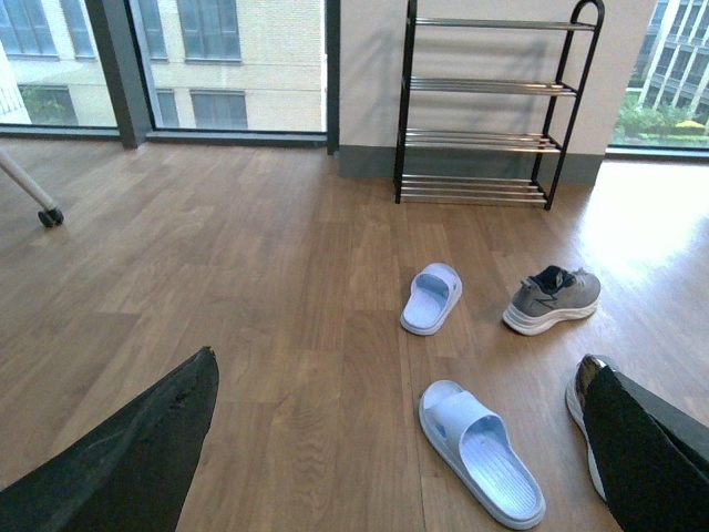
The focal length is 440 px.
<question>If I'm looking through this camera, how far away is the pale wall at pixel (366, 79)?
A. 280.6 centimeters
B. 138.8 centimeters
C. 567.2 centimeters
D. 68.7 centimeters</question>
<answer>B</answer>
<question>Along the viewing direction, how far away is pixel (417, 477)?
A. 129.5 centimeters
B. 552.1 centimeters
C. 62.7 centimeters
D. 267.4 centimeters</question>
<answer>C</answer>
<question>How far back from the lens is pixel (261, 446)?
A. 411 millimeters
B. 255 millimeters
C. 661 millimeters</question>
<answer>C</answer>
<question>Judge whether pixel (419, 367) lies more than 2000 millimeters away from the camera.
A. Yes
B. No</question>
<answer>B</answer>
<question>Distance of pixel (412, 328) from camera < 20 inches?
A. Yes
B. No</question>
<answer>B</answer>
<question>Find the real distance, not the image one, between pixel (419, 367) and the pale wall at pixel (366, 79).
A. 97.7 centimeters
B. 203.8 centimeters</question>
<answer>A</answer>
